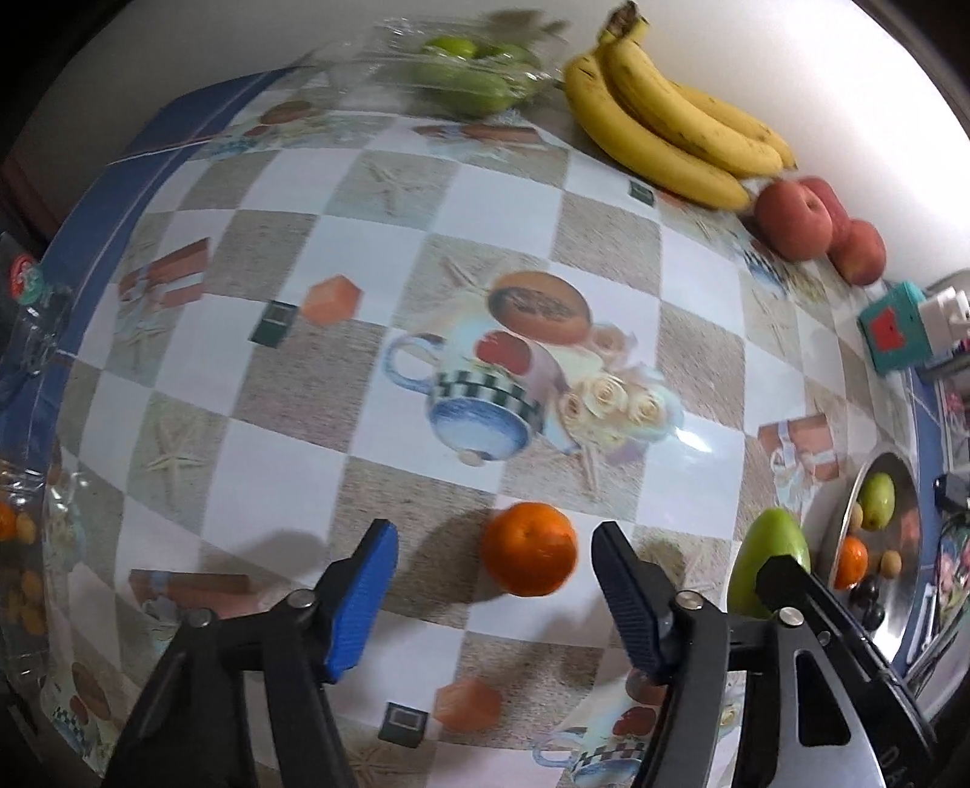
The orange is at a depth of 12.3 cm.
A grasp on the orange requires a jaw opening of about 3.6 cm.
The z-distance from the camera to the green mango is 10.7 cm.
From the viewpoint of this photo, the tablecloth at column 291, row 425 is 15.0 cm away.
